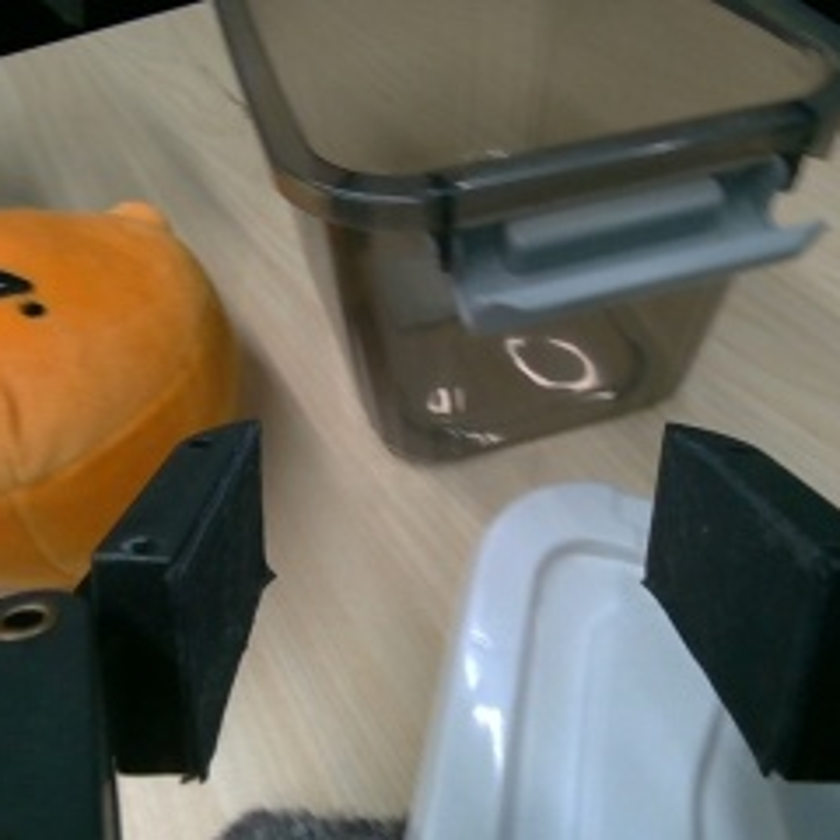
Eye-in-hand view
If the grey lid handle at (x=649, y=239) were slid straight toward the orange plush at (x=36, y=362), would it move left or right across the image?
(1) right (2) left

2

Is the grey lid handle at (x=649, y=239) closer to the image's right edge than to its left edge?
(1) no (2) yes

2

